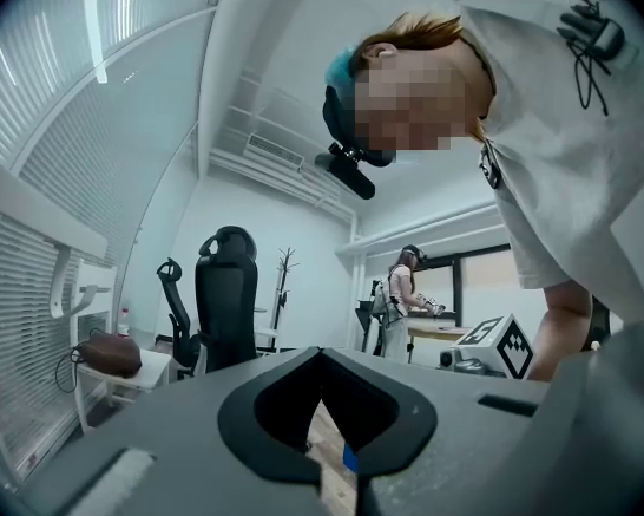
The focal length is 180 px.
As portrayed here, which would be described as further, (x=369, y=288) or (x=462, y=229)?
(x=369, y=288)

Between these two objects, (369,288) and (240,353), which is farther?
(369,288)

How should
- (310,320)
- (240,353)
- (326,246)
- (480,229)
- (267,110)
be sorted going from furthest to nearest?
(326,246), (310,320), (267,110), (480,229), (240,353)

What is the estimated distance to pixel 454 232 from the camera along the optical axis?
2087 mm

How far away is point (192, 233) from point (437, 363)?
4064mm

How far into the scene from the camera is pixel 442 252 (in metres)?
2.499

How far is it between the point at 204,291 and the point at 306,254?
2.484m

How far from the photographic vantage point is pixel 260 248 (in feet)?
9.008

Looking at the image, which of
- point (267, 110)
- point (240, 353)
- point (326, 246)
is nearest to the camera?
point (240, 353)

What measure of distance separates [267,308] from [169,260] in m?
1.753

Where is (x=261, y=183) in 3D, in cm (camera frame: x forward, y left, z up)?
(297.4, 108.8, 134.1)

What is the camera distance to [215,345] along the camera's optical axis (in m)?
0.647

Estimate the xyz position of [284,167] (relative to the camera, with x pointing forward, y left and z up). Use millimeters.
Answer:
(2656, 595, 1467)

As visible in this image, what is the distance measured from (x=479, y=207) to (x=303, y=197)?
2.687 metres

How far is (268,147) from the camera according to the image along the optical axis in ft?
7.560

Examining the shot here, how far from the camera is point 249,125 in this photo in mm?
2332

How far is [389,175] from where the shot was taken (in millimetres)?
3007

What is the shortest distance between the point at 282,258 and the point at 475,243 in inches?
116.69

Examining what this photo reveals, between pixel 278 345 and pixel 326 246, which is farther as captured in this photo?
pixel 326 246

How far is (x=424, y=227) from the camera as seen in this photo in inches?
86.09

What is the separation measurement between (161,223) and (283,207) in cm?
204.7

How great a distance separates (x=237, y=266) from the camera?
58.0 centimetres

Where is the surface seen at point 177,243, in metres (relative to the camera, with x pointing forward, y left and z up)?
(2.022, 1.960, 0.197)
